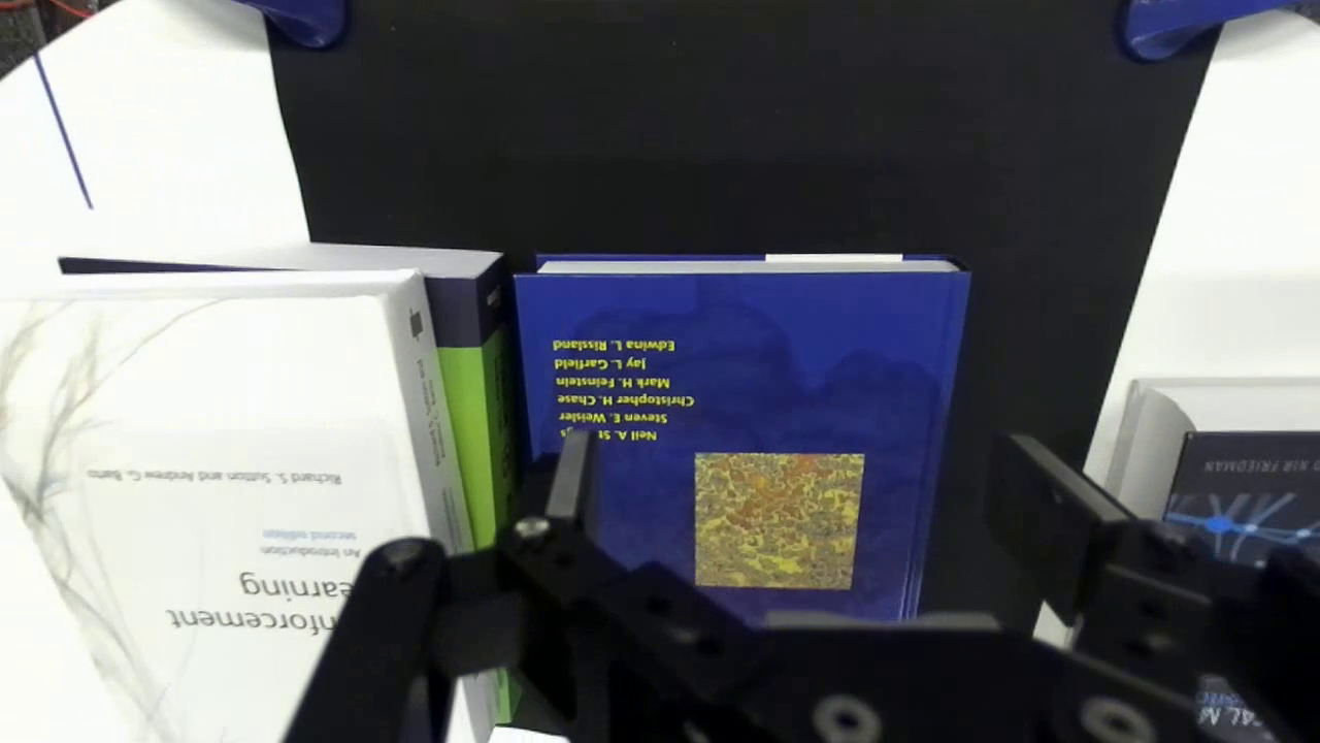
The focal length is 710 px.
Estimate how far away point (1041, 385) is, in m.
0.330
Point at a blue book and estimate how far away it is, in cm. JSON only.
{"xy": [754, 373], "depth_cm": 29.7}
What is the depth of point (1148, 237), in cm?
29.9
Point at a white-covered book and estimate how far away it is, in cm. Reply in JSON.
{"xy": [227, 434], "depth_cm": 27.5}
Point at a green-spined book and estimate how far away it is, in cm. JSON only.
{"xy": [465, 275], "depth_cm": 28.7}
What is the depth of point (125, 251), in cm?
30.7
